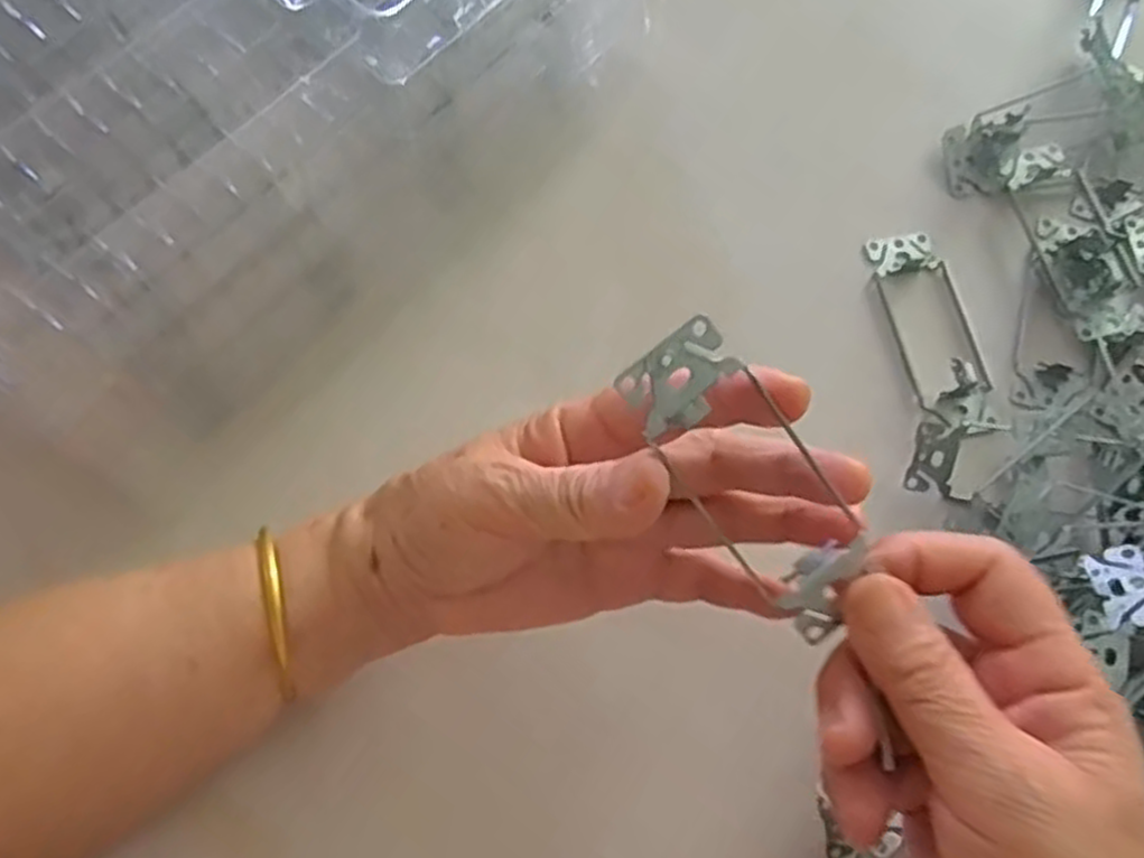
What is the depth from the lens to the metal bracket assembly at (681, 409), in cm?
25.3
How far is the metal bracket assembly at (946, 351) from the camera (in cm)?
39.5
